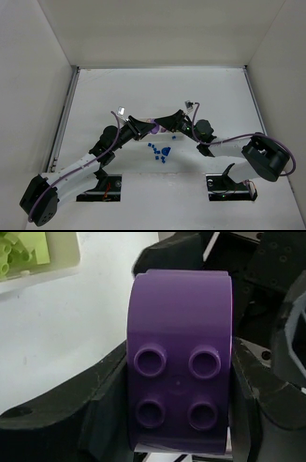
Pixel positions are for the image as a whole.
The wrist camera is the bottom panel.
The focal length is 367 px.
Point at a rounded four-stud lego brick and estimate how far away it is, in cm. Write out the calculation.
Location: (180, 354)
Edge pixels: (176, 450), (181, 270)
Apparent size = sqrt((181 - 176)^2 + (450 - 270)^2) = 180 px
Real size ≈ 5.9 cm
Depth = focal length * real size / apparent size = 367 * 5.9 / 180 = 12.0 cm
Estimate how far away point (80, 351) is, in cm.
43.4
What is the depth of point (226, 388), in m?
0.12
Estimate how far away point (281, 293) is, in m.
0.23
